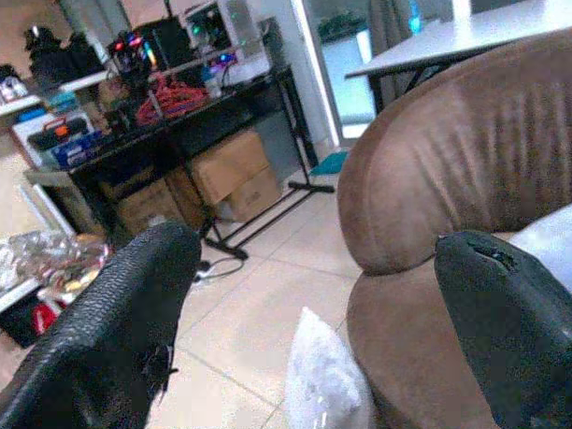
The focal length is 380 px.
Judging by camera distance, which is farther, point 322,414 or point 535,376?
point 322,414

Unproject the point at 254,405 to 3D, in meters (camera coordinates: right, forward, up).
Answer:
(-0.092, 1.107, -0.561)

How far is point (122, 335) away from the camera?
0.06 m

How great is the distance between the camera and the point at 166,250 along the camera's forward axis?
0.08 meters

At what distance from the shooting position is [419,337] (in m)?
0.65

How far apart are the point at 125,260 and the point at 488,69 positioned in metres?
0.93

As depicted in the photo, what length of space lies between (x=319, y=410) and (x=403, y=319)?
220 millimetres

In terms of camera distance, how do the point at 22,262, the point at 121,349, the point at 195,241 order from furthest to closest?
the point at 22,262, the point at 195,241, the point at 121,349

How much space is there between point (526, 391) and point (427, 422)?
0.60 m

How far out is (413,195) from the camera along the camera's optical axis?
808 mm

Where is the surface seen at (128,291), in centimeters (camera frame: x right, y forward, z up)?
(-2.8, 6.6, -1.3)

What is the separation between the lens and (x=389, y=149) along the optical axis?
0.81 m

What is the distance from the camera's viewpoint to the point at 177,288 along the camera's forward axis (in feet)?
0.28

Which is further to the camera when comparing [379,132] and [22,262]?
[22,262]

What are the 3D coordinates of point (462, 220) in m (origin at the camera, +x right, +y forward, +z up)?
(0.394, 0.848, -0.013)

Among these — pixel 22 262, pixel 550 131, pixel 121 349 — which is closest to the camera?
pixel 121 349

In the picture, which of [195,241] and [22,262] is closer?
[195,241]

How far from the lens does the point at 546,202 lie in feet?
2.54

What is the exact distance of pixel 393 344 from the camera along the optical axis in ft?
2.19

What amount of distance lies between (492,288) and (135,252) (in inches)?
2.81

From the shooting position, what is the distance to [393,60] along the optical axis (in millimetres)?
1153

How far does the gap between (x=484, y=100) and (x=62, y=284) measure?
5.321 ft

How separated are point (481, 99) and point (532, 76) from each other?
96 millimetres
